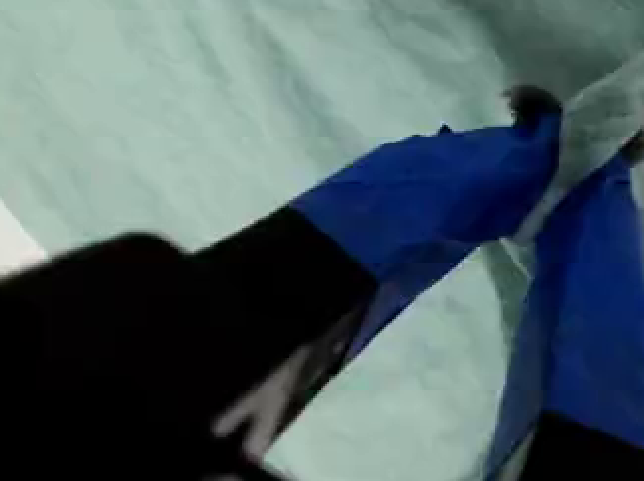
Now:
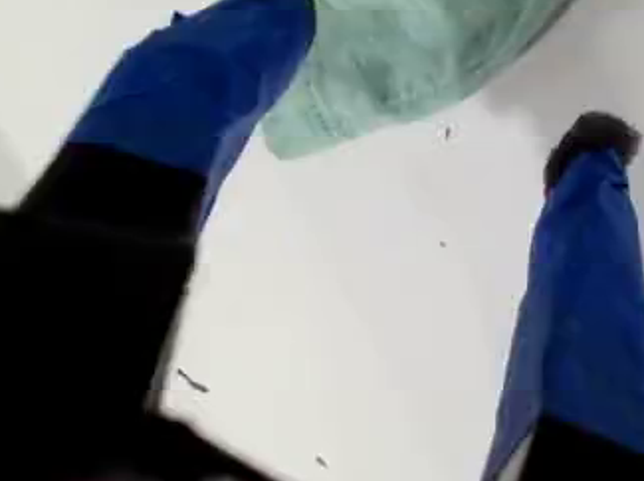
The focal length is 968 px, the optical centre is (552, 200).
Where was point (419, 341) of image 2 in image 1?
[384, 441]
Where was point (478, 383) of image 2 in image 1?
[431, 458]
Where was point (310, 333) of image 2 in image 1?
[314, 461]
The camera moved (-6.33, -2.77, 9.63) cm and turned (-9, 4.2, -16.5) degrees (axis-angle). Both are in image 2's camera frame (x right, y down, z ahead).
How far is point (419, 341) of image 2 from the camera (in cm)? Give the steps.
Same point in image 1: (384, 441)
Lens distortion: small
Corrected for the turn = (384, 441) rotated by (9, -4.2, 16.5) degrees = (275, 222)
Parallax in x = 275 − 419 = -144 px
Pixels from centre = 275 − 552 = -277 px
Depth = (focal length × move right − pixels from centre × move ahead) ÷ parallax = (968 × (-6.33) − (-277) × 9.63) ÷ (-144) = (-6127.44 − (-2667.51)) ÷ (-144) = -3459.93 ÷ (-144) = 24.0 cm
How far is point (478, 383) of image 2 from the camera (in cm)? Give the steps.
Same point in image 1: (431, 458)
Lens distortion: small
Corrected for the turn = (431, 458) rotated by (9, -4.2, 16.5) degrees = (317, 251)
Parallax in x = 317 − 478 = -161 px
Pixels from centre = 317 − 552 = -235 px
Depth = (focal length × move right − pixels from centre × move ahead) ÷ parallax = (968 × (-6.33) − (-235) × 9.63) ÷ (-161) = (-6127.44 − (-2263.05)) ÷ (-161) = -3864.39 ÷ (-161) = 24.0 cm
